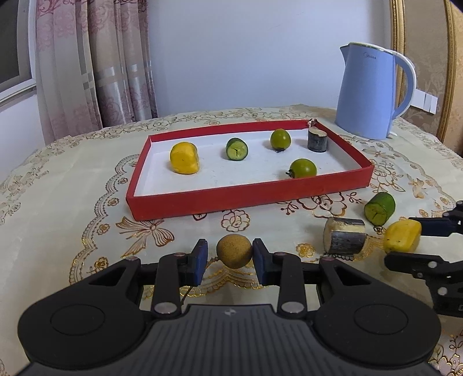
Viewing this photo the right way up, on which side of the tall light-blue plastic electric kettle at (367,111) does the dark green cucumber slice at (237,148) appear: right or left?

left

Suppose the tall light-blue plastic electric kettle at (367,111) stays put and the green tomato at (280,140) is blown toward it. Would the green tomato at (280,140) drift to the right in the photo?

yes

